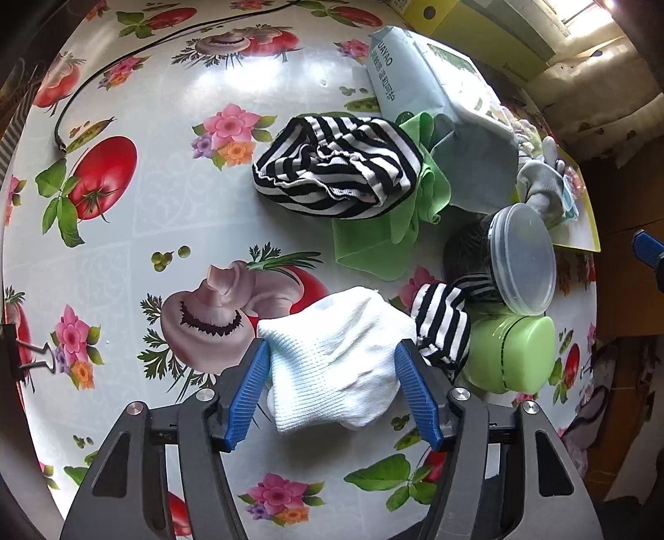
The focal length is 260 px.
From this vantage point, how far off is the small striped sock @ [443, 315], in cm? I'd estimate 13.7 centimeters.
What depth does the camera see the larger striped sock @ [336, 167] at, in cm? Approximately 12.3 centimeters.
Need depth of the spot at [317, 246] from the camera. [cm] It's roughly 14.9 centimeters from the lens.
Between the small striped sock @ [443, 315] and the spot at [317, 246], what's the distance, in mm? Around 84 millimeters.
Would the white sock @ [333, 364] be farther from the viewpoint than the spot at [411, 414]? no
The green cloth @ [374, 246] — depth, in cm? Estimated at 15.3 centimeters.
